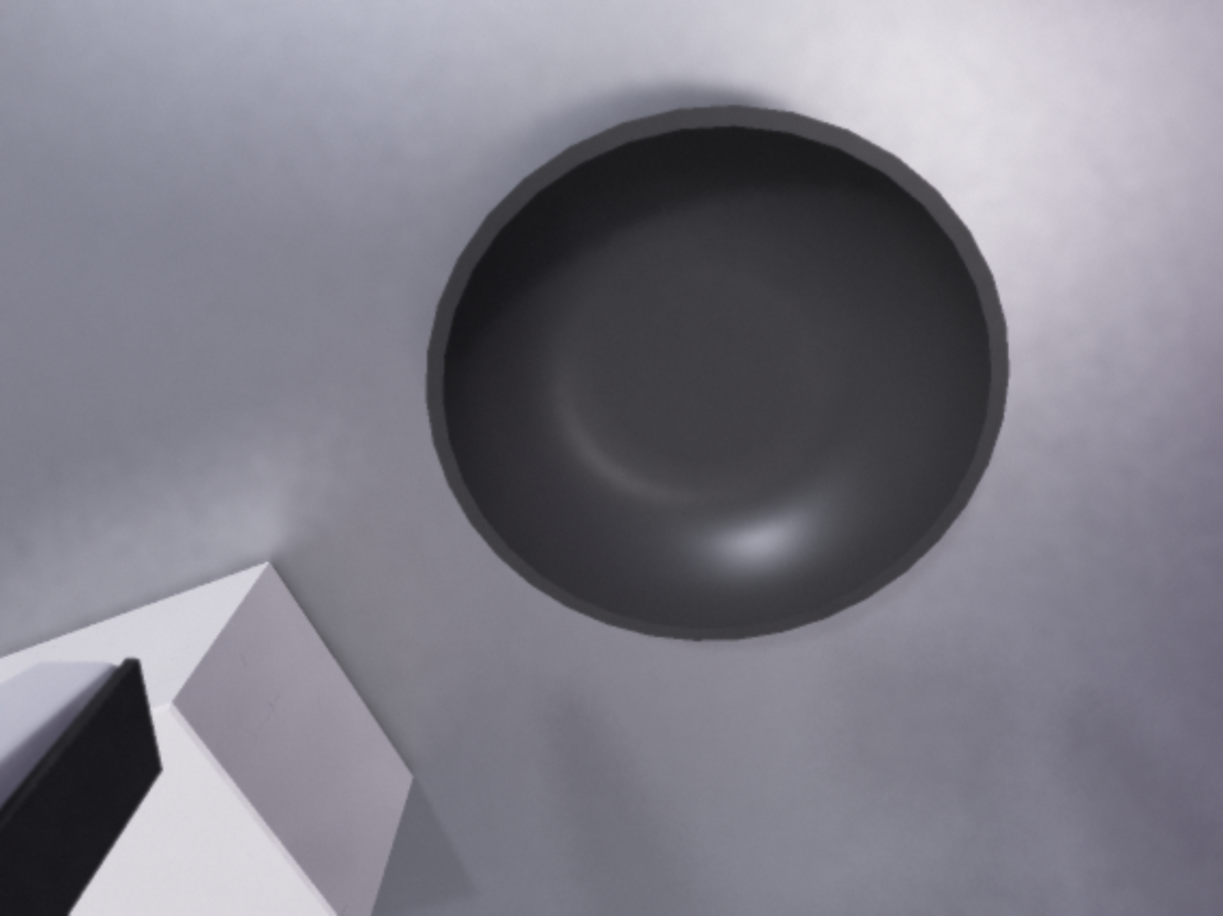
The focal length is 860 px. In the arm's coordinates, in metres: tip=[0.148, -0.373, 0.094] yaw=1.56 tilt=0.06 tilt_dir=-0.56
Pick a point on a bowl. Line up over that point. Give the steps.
Bowl: at (717, 374)
Going straight down, the gripper lands at: (674, 364)
Gap right in the picture ≈ 0.008 m
Gap up in the picture ≈ -0.002 m
Picture right, in the arm's axes = (cos(yaw), sin(yaw)) = (cos(1.56), sin(1.56)) = (0.011, 1.000)
Picture up, in the arm's axes = (-sin(yaw), cos(yaw)) = (-1.000, 0.011)
Move = gap right × picture right + gap up × picture up = 0.008 × (0.011, 1.000) + (-0.002) × (-1.000, 0.011) = (0.002, 0.008) m
New position = tip + move = (0.148, -0.373) + (0.002, 0.008) = (0.150, -0.365) m
Distance to move = √(0.002² + 0.008²) = 0.008 m
Lined up before moving (within 0.02 m)? 0.008 < 0.02, so yes
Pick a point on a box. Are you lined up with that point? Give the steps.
Box: at (237, 758)
Going straight down, the gripper lands at: (674, 364)
Gap right in the picture ≈ -0.080 m
Gap up in the picture ≈ -0.068 m
Picture right, in the arm's axes = (cos(yaw), sin(yaw)) = (cos(1.56), sin(1.56)) = (0.011, 1.000)
Picture up, in the arm's axes = (-sin(yaw), cos(yaw)) = (-1.000, 0.011)
Move = gap right × picture right + gap up × picture up = -0.080 × (0.011, 1.000) + (-0.068) × (-1.000, 0.011) = (0.067, -0.081) m
New position = tip + move = (0.148, -0.373) + (0.067, -0.081) = (0.215, -0.454) m
Distance to move = √(0.067² + (-0.081)²) = 0.105 m
Lined up (within 0.02 m)? 0.105 ≥ 0.02, so no
